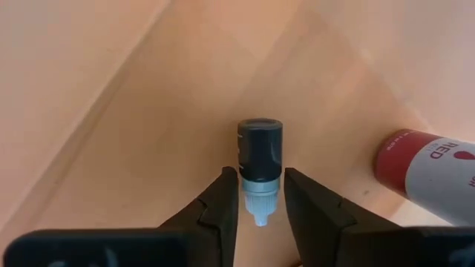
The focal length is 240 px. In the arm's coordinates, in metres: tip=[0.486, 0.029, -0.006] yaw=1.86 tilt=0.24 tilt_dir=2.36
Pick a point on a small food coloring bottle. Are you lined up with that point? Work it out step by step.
Small food coloring bottle: pixel (260, 172)
Where the gripper would land: (262, 176)
Error right in the image: about -0.004 m
Error up in the image: about 0.007 m
Image right, in the arm's axes = (cos(yaw), sin(yaw)) = (cos(1.86), sin(1.86)) = (-0.285, 0.958)
Image up, in the arm's axes = (-sin(yaw), cos(yaw)) = (-0.958, -0.285)
Move = error right * image right + error up * image up = -0.004 * (-0.285, 0.958) + 0.007 * (-0.958, -0.285) = (-0.006, -0.006) m
New position = tip + move = (0.486, 0.029) + (-0.006, -0.006) = (0.480, 0.023) m
Distance to move = sqrt((-0.006)^2 + (-0.006)^2) = 0.008 m
Lined up (within 0.02 m)? 0.008 < 0.02, so yes
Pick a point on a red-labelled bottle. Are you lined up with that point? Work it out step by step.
Red-labelled bottle: pixel (430, 170)
Where the gripper would land: (262, 176)
Error right in the image: about 0.069 m
Error up in the image: about 0.005 m
Image right, in the arm's axes = (cos(yaw), sin(yaw)) = (cos(1.86), sin(1.86)) = (-0.285, 0.958)
Image up, in the arm's axes = (-sin(yaw), cos(yaw)) = (-0.958, -0.285)
Move = error right * image right + error up * image up = 0.069 * (-0.285, 0.958) + 0.005 * (-0.958, -0.285) = (-0.024, 0.065) m
New position = tip + move = (0.486, 0.029) + (-0.024, 0.065) = (0.462, 0.094) m
Distance to move = sqrt((-0.024)^2 + 0.065^2) = 0.069 m
Lined up (within 0.02 m)? 0.069 >= 0.02, so no
